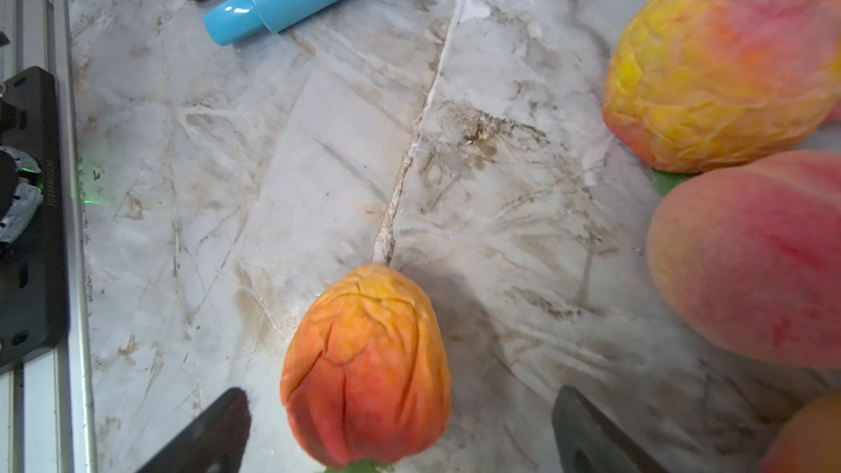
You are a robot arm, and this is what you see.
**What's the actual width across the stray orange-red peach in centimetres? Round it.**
Measured across, the stray orange-red peach comes to 6 centimeters.

